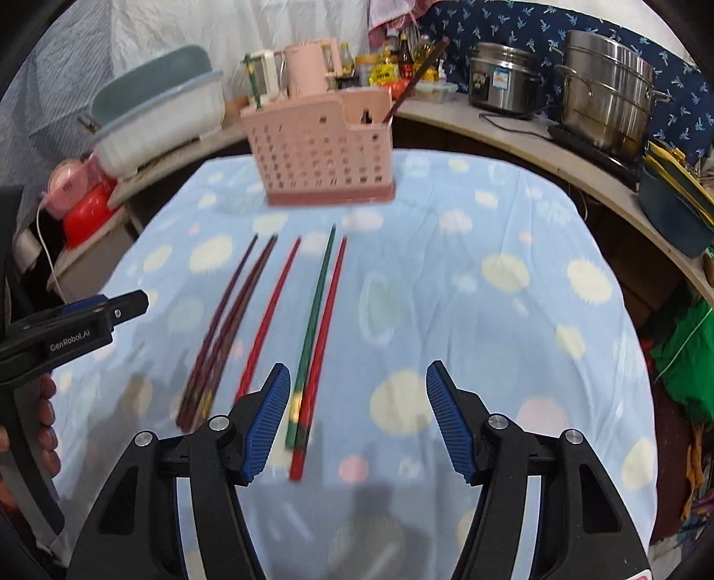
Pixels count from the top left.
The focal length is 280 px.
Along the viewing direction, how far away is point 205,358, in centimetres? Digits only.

21.4

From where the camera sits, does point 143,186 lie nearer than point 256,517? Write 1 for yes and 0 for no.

0

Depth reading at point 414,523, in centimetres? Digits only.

12.4

